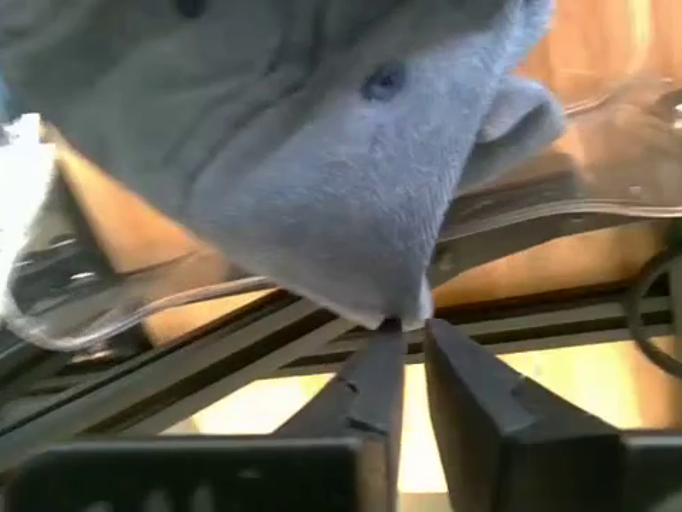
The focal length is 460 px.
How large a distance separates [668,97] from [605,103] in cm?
2.5

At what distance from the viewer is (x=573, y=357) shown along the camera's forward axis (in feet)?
0.688

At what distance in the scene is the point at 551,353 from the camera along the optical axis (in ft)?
0.694

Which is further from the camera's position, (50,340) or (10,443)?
(50,340)

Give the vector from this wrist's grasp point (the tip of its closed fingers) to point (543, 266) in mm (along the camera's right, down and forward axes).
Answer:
(75, -14, 97)

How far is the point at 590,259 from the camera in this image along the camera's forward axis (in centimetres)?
19.6

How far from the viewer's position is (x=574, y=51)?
0.570 feet

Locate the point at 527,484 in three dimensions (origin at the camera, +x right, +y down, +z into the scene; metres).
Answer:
(0.023, 0.028, 0.054)

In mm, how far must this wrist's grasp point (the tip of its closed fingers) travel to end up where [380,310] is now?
11

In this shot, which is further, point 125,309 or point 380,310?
point 125,309

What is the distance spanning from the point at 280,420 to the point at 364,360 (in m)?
0.243

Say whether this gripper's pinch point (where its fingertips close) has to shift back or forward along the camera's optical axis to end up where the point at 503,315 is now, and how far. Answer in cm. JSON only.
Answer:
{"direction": "forward", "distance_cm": 10.5}

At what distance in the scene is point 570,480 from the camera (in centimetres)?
4.4

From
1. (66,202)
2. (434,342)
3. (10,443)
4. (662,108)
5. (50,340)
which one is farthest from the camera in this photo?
(66,202)

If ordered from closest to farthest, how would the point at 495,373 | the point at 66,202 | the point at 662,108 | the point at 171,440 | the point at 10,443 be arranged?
1. the point at 171,440
2. the point at 495,373
3. the point at 10,443
4. the point at 662,108
5. the point at 66,202

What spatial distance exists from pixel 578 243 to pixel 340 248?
0.462ft

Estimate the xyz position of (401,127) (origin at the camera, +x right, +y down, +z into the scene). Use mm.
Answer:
(13, -28, 99)

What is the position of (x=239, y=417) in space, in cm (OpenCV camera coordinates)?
(-6.7, 10.7, 31.0)

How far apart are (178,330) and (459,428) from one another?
243 mm

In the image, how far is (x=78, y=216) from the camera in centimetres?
29.0

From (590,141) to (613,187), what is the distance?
0.022 meters

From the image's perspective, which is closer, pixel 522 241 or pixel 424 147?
pixel 424 147

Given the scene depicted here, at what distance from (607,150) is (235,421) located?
0.891 feet

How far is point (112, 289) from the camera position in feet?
0.954

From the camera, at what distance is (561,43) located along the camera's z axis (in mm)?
174

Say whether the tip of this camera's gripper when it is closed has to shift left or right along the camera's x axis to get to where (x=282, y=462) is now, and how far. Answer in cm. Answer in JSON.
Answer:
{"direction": "left", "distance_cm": 2.3}

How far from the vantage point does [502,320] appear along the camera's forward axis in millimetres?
210
